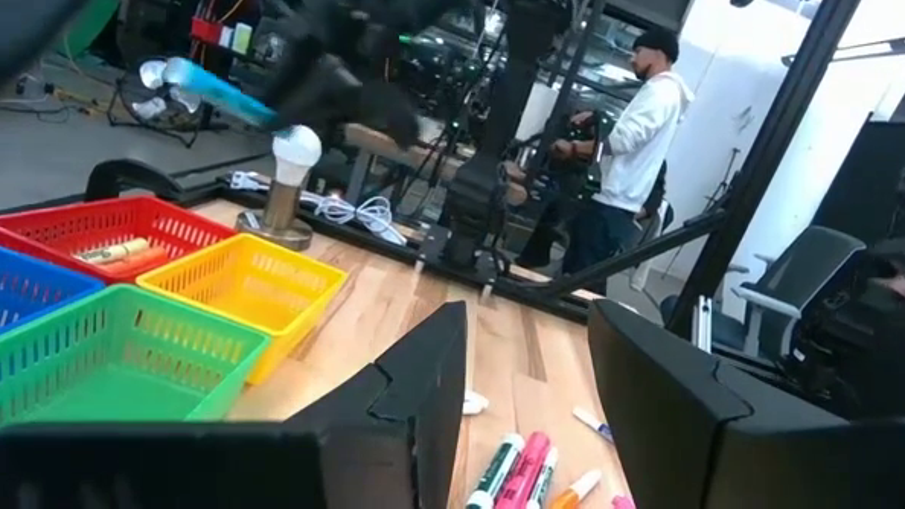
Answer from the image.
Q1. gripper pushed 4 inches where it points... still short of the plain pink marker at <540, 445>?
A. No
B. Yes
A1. B

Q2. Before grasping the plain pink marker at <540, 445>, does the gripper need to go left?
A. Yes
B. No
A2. B

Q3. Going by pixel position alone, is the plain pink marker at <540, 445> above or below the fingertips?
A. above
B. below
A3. B

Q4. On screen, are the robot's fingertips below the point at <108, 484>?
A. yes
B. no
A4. B

